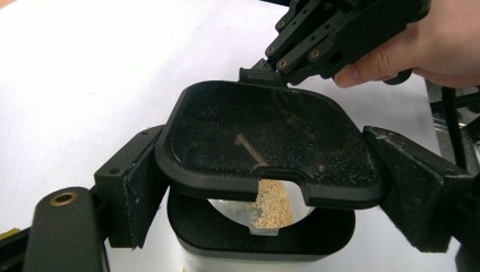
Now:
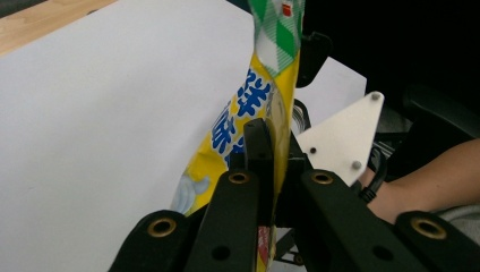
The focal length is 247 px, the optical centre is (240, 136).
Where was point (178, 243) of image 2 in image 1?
on the gripper
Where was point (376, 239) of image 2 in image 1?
on the gripper
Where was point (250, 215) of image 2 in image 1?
on the gripper
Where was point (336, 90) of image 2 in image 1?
hidden
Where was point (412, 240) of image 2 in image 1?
on the gripper
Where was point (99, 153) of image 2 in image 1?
out of view
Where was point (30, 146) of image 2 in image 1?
out of view
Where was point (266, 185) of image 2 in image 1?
moved
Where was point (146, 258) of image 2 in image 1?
on the gripper
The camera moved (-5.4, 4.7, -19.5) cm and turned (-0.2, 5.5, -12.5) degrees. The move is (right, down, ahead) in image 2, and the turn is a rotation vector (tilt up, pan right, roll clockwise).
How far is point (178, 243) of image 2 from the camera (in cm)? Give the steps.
Same point in image 1: it moves with the camera, so can't triangulate
Depth ≈ 5.5 cm
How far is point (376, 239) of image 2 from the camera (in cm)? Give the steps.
Same point in image 1: it moves with the camera, so can't triangulate
Depth ≈ 5.2 cm
